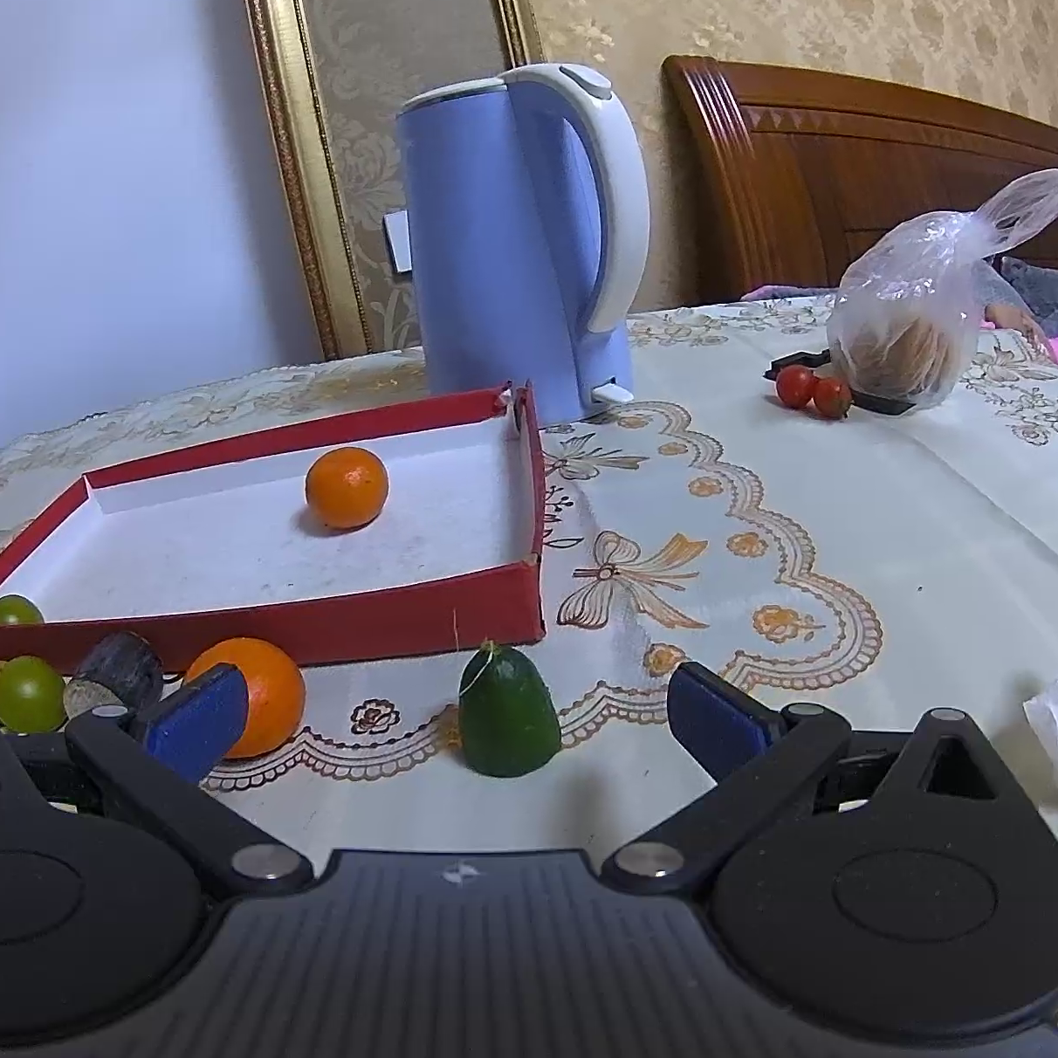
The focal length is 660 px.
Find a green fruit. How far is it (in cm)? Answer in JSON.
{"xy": [507, 717], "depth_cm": 18.2}
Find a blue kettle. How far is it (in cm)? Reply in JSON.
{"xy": [521, 165], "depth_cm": 35.7}
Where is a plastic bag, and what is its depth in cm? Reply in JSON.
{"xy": [910, 303], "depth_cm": 30.2}
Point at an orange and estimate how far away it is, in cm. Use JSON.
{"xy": [274, 677], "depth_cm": 21.0}
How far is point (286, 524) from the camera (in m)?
0.361
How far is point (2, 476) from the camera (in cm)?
60.6
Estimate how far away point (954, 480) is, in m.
0.272
